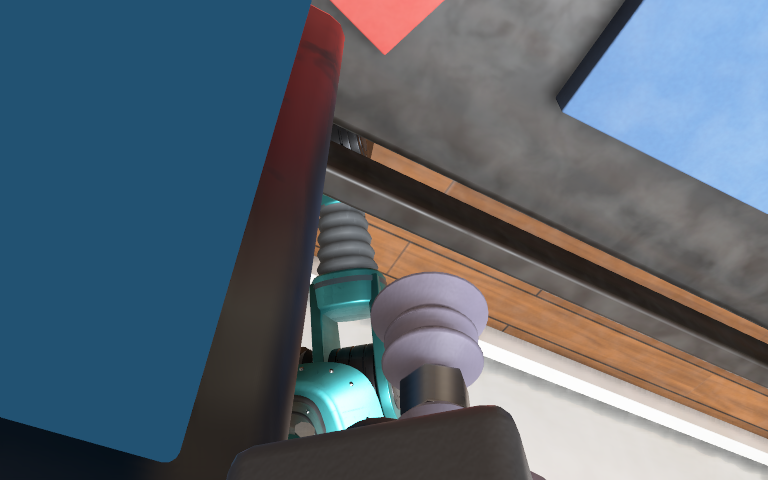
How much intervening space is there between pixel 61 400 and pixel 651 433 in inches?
86.80

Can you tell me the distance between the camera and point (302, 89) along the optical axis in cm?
28.4

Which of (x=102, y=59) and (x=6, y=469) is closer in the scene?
(x=6, y=469)

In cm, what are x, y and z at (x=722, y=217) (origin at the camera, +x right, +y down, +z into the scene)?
(34.1, -2.3, 63.7)

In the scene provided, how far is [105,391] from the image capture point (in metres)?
0.118

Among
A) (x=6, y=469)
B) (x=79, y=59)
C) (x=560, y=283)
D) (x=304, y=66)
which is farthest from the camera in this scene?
(x=560, y=283)

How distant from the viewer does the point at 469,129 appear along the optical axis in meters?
0.577

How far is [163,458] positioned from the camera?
0.116 m

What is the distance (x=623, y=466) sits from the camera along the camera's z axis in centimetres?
183.9

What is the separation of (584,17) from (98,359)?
49.3 cm

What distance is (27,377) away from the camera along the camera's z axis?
0.113 metres

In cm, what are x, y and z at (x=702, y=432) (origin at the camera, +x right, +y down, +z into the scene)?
(102.7, 62.1, 203.9)

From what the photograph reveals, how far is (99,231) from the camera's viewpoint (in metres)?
0.145

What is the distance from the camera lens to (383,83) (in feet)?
1.803

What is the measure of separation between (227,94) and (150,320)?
0.345ft

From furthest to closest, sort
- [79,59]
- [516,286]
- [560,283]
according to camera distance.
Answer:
[516,286] → [560,283] → [79,59]

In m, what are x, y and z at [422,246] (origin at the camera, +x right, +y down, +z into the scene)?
(0.102, 0.017, 1.672)

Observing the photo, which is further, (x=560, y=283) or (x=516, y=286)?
(x=516, y=286)

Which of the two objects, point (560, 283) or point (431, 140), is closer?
point (431, 140)

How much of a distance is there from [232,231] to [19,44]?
0.274 ft

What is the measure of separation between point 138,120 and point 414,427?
0.485ft

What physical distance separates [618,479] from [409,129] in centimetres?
157.4

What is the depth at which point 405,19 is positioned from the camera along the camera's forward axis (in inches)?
19.42
